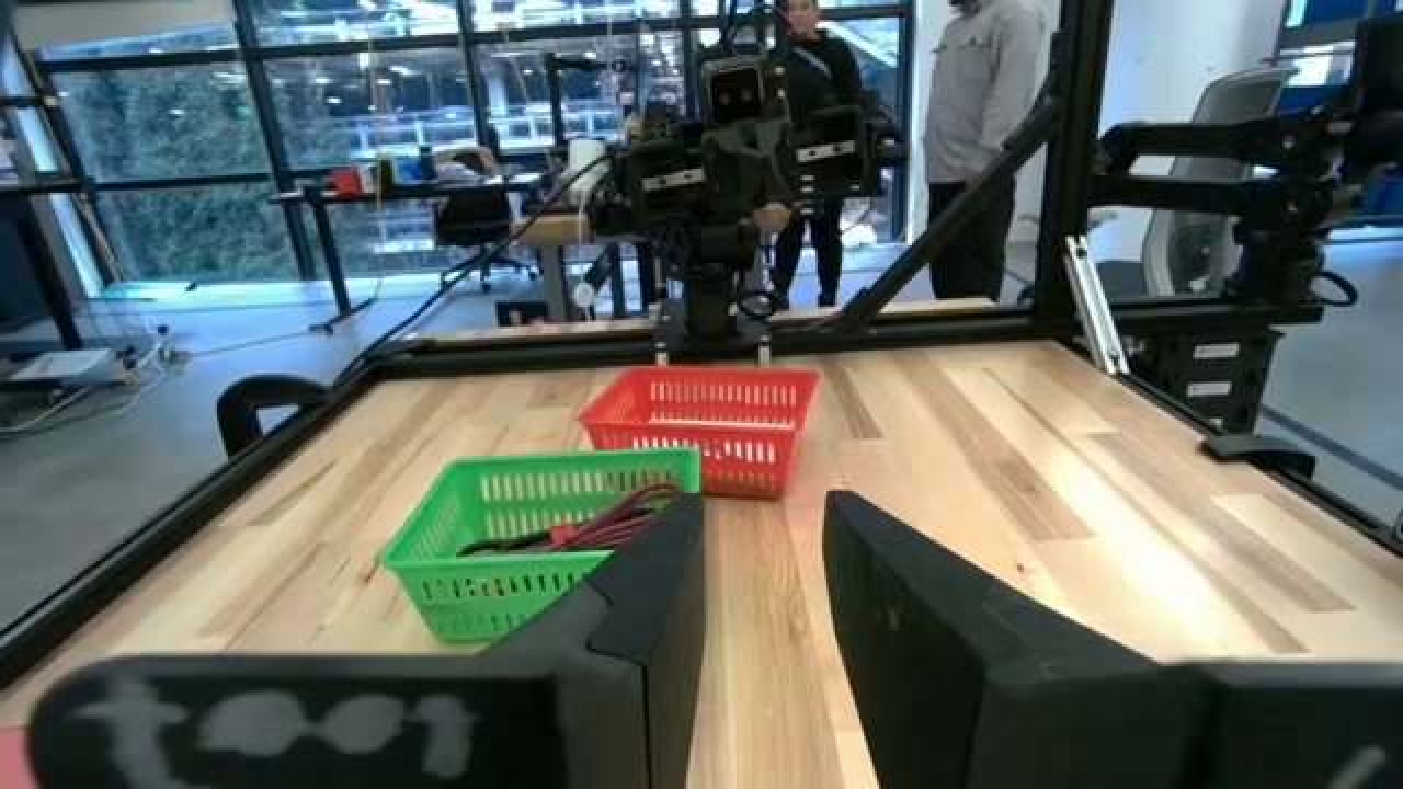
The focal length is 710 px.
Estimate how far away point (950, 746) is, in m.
0.065
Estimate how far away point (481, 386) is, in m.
0.733
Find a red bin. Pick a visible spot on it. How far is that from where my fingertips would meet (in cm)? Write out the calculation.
Where the fingertips would meet: pixel (772, 526), depth: about 11.0 cm
Red bin: pixel (753, 441), depth: about 47.5 cm
Ahead = object depth - fingertip depth = 47.5 - 11.0 = 36.5 cm
Right of the fingertips: about 2.1 cm
Down from the fingertips: about 0.7 cm
Distance = sqrt(ahead^2 + right^2 + down^2) = sqrt(36.5^2 + 2.1^2 + 0.7^2) = 36.6 cm
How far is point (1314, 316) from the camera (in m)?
0.730
